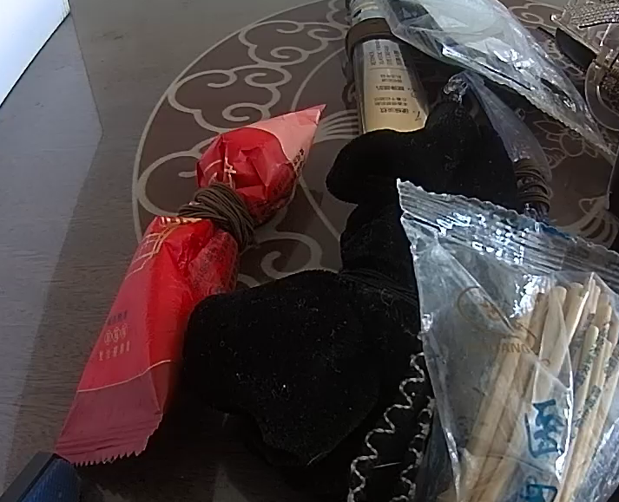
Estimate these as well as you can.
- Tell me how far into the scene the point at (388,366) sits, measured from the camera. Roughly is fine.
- About 4 inches
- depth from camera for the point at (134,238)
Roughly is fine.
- About 6 inches
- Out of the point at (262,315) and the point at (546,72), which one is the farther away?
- The point at (546,72)
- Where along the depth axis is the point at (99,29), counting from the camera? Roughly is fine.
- About 10 inches
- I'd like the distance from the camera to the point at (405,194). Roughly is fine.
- About 4 inches
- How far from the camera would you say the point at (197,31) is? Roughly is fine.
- About 10 inches
